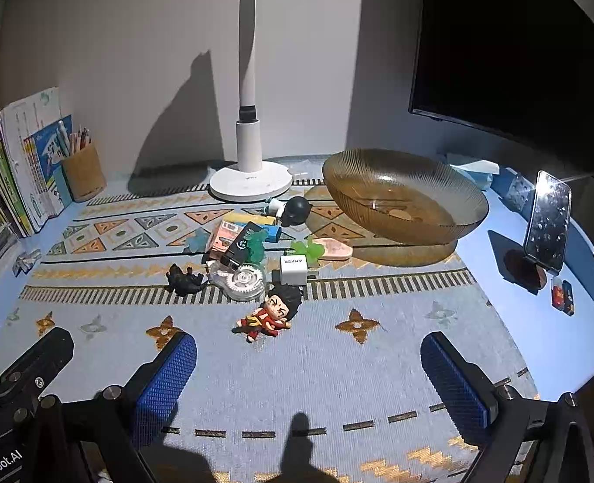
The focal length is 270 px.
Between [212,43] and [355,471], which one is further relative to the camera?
[212,43]

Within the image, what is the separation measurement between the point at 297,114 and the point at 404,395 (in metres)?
0.528

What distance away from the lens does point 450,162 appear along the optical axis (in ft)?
1.758

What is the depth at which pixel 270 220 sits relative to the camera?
38.7cm

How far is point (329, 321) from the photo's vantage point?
26.3cm

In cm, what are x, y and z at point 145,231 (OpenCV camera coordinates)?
(-24.6, -2.0, 38.7)

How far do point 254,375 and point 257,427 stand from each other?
50mm

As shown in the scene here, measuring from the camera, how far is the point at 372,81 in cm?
48.1

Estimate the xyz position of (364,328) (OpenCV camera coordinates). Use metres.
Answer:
(0.068, 0.087, 0.255)

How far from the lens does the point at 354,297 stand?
0.289 meters

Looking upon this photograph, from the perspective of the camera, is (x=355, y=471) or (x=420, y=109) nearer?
(x=355, y=471)

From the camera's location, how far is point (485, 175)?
52.1 centimetres

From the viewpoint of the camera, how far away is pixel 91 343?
0.220 meters

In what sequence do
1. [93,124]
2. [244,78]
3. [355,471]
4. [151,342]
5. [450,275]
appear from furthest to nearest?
[93,124] > [244,78] > [450,275] > [151,342] > [355,471]

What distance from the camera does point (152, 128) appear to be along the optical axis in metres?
0.504

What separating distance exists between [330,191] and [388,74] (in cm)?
34.5

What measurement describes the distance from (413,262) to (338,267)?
104mm

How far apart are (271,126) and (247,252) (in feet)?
1.127

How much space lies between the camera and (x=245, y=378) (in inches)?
8.30

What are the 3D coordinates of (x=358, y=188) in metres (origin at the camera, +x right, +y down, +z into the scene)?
(0.110, -0.097, 0.472)

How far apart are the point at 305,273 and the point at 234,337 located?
0.101m

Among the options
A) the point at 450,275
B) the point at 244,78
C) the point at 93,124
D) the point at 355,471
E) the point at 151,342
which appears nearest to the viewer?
the point at 355,471
